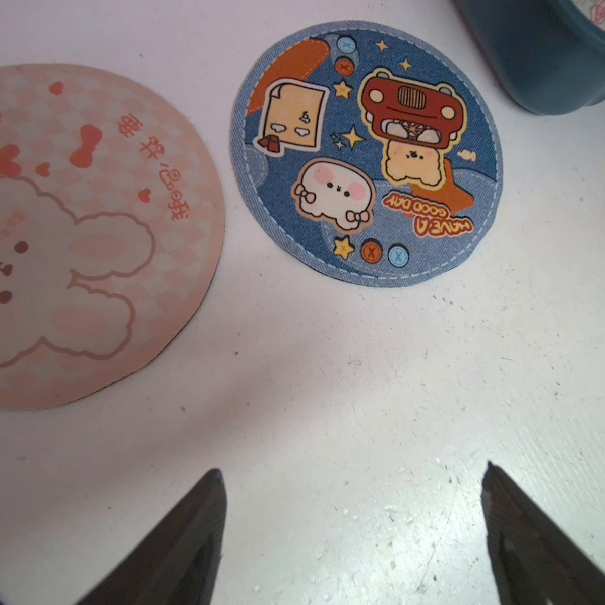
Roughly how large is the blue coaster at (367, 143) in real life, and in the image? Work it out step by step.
True size: about 18.2 cm
Edge pixels: (250, 72), (482, 235)
Size in pixels = sqrt((482 - 250)^2 + (235 - 72)^2) = 284 px
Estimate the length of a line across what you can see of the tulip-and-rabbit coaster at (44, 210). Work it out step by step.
True size: about 18.2 cm
Edge pixels: (44, 64), (44, 407)
Size in pixels = 407 - 64 = 343 px
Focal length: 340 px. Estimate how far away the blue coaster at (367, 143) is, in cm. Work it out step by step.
Depth = focal length * true size / size in pixels = 340 * 18.2 / 284 = 21.8 cm
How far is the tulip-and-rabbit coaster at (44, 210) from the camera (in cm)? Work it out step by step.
Depth = focal length * true size / size in pixels = 340 * 18.2 / 343 = 18.0 cm
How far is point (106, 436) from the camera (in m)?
0.166
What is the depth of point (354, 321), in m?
0.200
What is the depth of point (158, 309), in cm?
18.1
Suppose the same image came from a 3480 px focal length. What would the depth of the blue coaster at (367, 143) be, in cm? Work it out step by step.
Depth = focal length * true size / size in pixels = 3480 * 18.2 / 284 = 223.0 cm
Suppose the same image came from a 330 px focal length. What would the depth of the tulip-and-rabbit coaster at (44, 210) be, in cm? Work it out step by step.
Depth = focal length * true size / size in pixels = 330 * 18.2 / 343 = 17.5 cm
